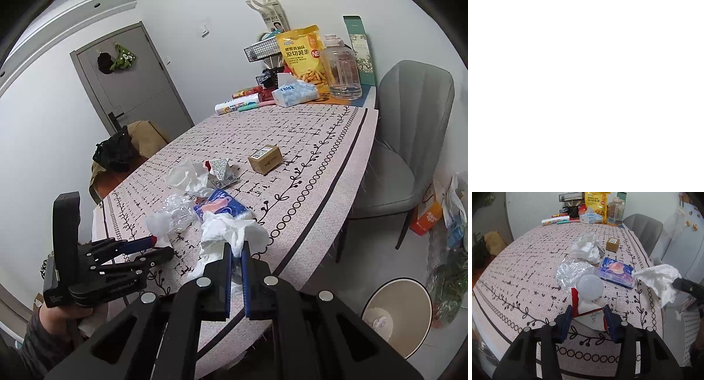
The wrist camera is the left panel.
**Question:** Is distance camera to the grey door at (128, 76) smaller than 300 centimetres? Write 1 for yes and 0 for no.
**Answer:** 1

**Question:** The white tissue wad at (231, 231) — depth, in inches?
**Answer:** 5.1 inches.

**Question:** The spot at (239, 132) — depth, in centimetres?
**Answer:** 46.3 centimetres.

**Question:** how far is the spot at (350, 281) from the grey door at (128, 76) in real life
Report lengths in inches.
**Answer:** 95.6 inches.

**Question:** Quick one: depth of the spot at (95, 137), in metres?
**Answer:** 1.289 metres.

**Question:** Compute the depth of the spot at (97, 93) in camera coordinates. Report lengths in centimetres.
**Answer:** 111.6 centimetres.

